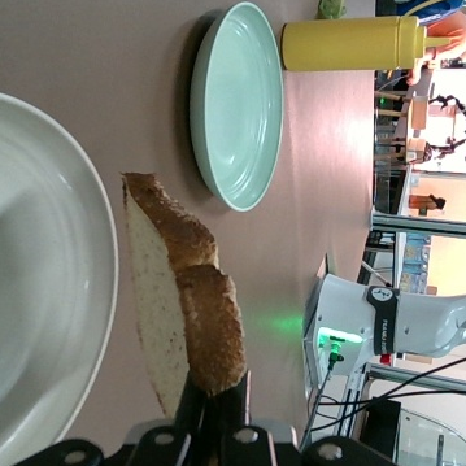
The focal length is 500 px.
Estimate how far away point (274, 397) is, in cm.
75.5
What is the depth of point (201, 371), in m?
0.138
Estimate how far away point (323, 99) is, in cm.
90.1
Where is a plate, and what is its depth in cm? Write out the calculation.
Position in the image: (236, 104)
Opposite edges: (236, 4), (236, 209)
Size in the image = 209 - 4 = 205 px
Actual size ~ 19.4 cm
Depth = focal length * actual size / size in the image = 500 * 19.4 / 205 = 47.3 cm
